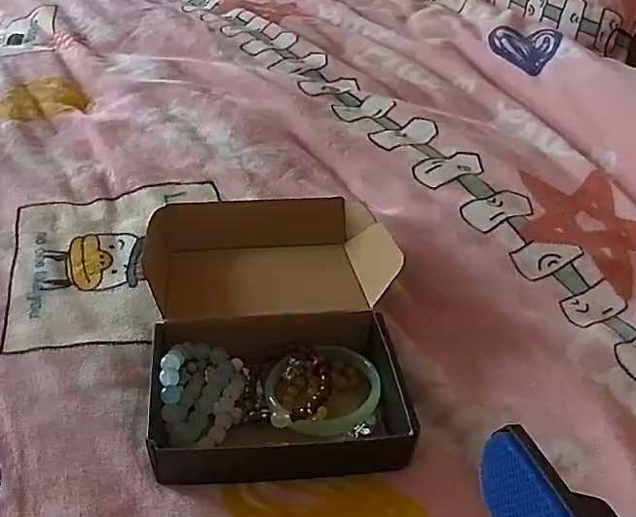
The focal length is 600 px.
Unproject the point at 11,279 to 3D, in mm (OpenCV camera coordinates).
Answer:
(-242, 16, 430)

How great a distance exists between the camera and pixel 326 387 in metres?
0.375

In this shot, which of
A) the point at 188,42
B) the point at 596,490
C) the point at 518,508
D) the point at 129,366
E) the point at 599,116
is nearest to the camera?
the point at 518,508

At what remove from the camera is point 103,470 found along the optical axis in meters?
0.324

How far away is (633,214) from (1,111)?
2.290 feet

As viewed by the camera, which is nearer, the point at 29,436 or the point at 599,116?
the point at 29,436

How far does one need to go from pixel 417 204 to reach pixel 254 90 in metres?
0.246

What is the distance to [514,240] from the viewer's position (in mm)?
505

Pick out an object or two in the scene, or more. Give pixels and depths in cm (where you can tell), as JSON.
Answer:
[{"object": "small black box", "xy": [280, 461], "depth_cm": 32.0}, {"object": "green bangle", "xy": [319, 428]}, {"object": "brown bead bracelet", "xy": [306, 368]}]

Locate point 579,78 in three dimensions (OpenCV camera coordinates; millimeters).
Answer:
(316, -212, 642)

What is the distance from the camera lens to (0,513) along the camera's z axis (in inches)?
11.86

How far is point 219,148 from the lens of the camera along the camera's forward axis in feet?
1.881

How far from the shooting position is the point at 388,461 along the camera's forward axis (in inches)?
13.27

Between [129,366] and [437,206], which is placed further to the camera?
[437,206]

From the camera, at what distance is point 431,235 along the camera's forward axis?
0.502 m

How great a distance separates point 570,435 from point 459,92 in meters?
0.453

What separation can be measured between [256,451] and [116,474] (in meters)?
0.090

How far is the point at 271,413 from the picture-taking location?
359 millimetres
